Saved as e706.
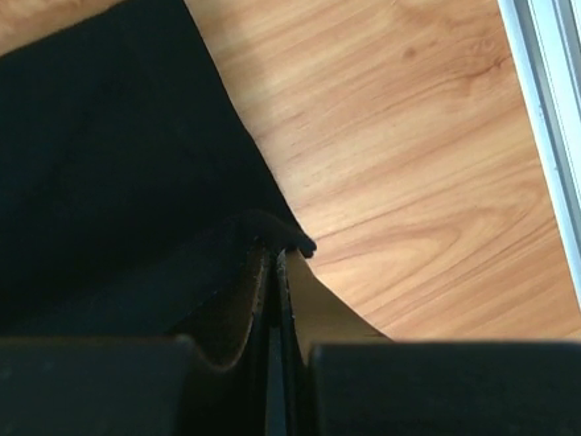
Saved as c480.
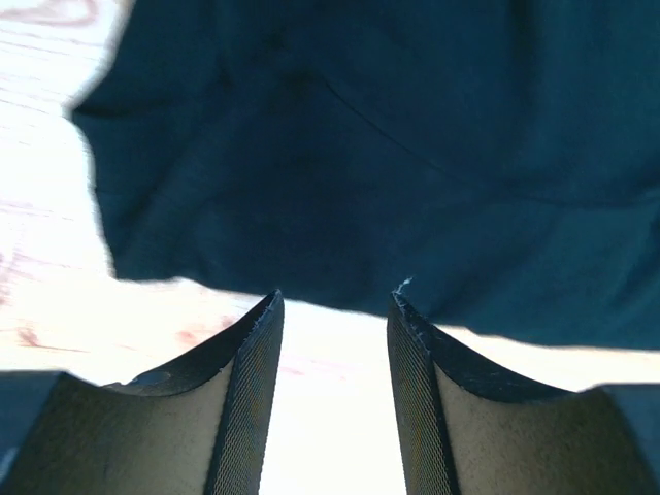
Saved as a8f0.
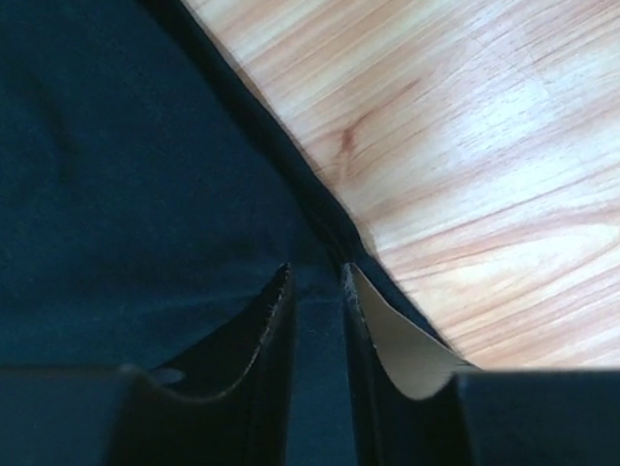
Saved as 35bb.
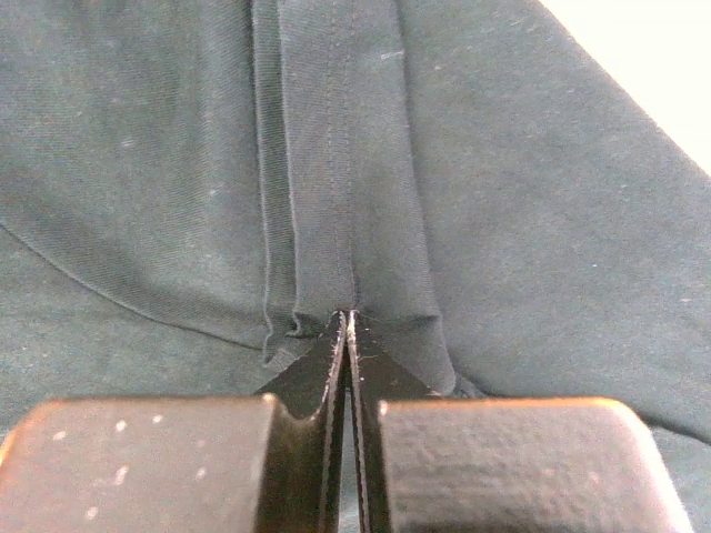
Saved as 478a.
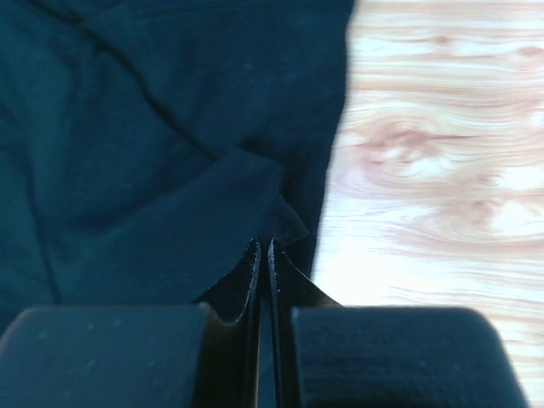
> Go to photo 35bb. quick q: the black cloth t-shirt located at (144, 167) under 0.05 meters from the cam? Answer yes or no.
No.
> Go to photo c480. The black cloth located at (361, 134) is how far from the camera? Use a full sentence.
The photo places the black cloth located at (361, 134) at a depth of 0.161 meters.
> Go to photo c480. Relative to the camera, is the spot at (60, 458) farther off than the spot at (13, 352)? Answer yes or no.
No.
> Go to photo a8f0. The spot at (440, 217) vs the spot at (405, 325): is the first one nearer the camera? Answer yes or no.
No.
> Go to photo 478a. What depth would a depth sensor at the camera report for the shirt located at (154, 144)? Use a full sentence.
The camera's distance to the shirt located at (154, 144) comes out to 0.169 meters.
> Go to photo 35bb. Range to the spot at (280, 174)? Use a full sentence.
The distance between the lens and the spot at (280, 174) is 0.134 meters.
